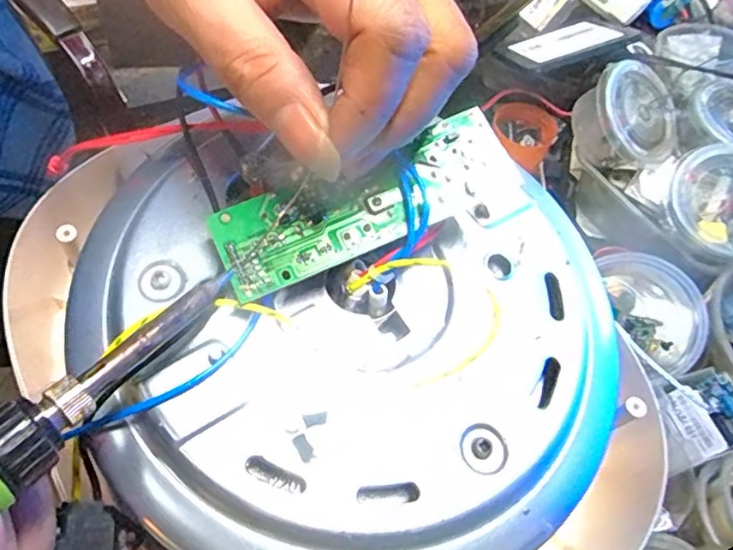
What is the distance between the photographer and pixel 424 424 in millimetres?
200

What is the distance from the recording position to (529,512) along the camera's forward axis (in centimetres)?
20.2

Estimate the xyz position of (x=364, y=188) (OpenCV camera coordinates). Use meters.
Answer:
(-0.001, -0.031, 0.213)

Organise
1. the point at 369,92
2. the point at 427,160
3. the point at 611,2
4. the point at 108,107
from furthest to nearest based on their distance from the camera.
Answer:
the point at 108,107 > the point at 611,2 > the point at 427,160 > the point at 369,92

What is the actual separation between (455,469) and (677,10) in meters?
0.49

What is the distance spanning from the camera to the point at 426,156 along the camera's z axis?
219mm

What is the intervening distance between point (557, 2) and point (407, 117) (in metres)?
0.43

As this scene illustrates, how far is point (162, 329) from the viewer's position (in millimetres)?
176

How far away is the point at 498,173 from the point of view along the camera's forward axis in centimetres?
21.7

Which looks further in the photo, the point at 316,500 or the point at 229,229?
the point at 229,229

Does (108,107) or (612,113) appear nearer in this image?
(612,113)

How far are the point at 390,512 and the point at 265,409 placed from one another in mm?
50

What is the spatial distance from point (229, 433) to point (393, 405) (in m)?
0.06

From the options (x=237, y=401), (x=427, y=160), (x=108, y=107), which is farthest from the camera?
(x=108, y=107)

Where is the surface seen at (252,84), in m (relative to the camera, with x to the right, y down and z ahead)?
(-0.033, -0.055, 0.172)

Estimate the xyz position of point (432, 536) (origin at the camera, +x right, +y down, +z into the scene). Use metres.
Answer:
(0.020, 0.082, 0.187)

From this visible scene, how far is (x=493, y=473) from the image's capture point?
197 mm

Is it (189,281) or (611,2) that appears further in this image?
(611,2)

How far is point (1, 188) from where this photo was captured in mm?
511

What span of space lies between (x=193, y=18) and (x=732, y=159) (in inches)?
15.40

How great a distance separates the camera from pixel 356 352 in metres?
0.21

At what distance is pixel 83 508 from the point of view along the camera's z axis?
0.622 feet
